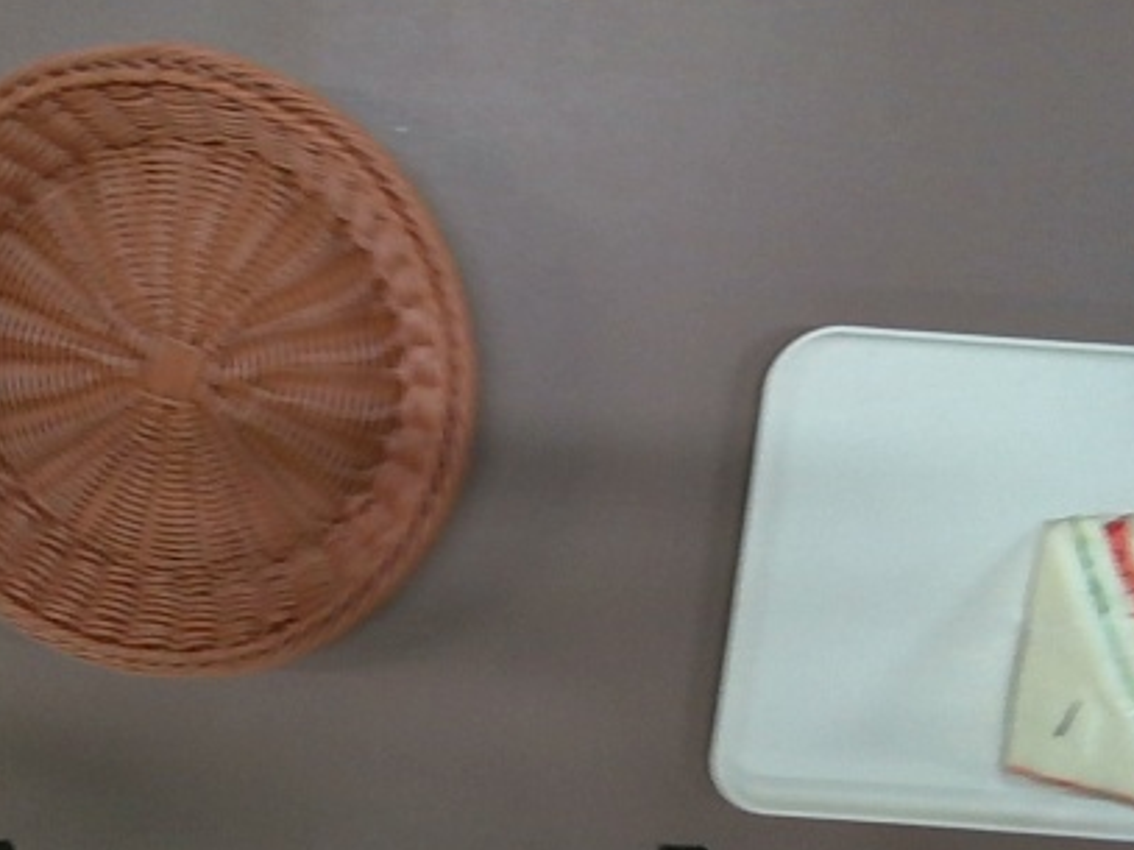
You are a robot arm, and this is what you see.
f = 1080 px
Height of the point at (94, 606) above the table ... 4 cm
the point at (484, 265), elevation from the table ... 0 cm
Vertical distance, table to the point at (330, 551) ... 3 cm
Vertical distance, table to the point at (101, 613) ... 4 cm
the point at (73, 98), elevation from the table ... 5 cm
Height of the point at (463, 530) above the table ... 0 cm
